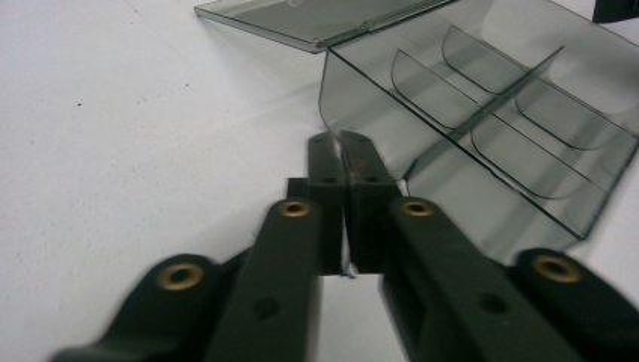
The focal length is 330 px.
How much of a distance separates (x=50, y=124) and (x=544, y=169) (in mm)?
257

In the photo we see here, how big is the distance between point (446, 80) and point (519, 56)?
0.076 metres

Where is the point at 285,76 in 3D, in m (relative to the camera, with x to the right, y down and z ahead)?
(-0.020, -0.064, 0.199)

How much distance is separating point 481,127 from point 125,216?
194mm

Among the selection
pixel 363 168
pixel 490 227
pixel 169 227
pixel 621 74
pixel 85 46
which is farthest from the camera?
pixel 621 74

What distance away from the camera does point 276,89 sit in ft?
0.624

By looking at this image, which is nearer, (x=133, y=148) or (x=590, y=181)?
(x=133, y=148)

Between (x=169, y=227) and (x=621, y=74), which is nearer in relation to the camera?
(x=169, y=227)

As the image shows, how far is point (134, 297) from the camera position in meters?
0.056

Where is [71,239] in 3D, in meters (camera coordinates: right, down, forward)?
(-0.092, 0.022, 0.121)

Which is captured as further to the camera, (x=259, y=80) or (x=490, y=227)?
(x=259, y=80)

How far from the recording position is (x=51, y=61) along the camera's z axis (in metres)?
0.173

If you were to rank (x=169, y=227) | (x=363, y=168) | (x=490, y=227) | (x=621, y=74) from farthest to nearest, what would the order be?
(x=621, y=74) > (x=490, y=227) > (x=169, y=227) > (x=363, y=168)

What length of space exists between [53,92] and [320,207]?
0.535 ft

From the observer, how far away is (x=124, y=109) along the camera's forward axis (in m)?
0.162

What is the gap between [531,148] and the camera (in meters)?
0.194

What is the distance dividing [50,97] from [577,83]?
12.82 inches

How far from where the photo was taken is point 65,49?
0.180 metres

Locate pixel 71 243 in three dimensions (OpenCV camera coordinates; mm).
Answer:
(-91, 23, 120)

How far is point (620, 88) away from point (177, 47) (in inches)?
11.32

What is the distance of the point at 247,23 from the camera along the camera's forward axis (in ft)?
0.721

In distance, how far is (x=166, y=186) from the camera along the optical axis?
14.1 cm

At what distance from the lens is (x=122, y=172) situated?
0.141m
